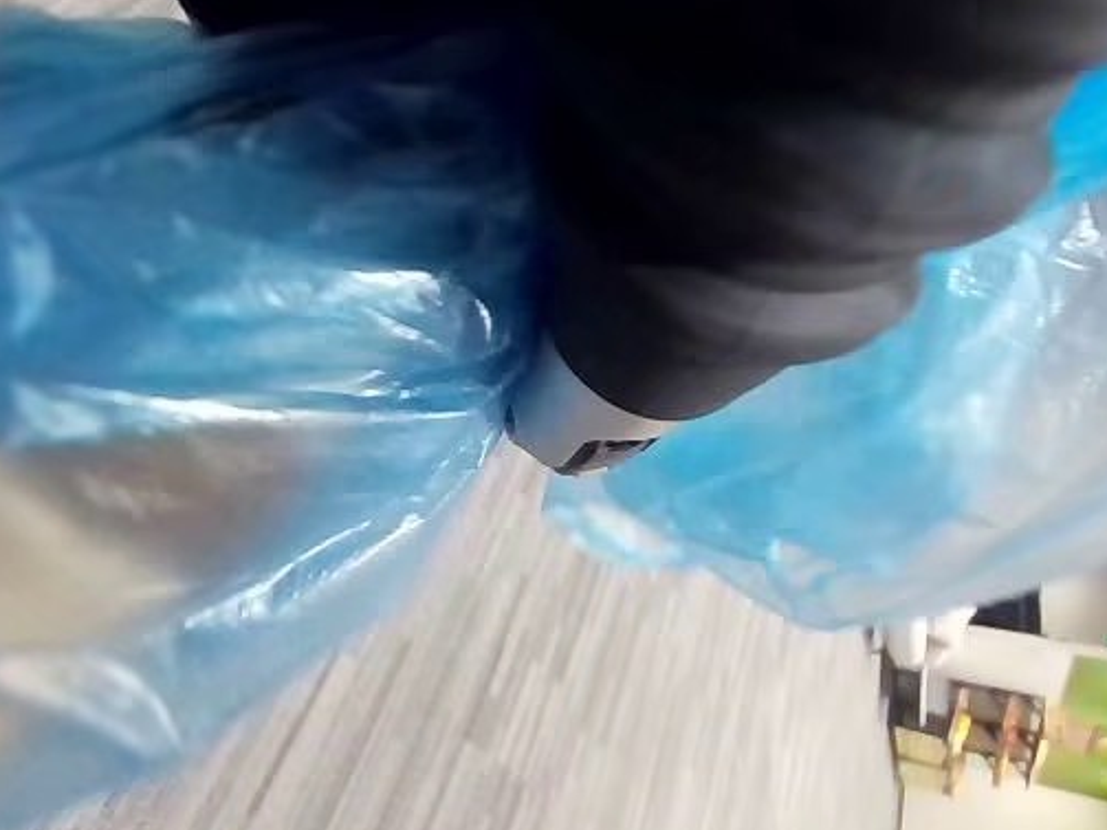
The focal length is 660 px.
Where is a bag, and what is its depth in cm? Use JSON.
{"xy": [190, 318], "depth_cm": 8.5}
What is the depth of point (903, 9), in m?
0.04
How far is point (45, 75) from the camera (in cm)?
8.9
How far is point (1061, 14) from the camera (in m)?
0.04
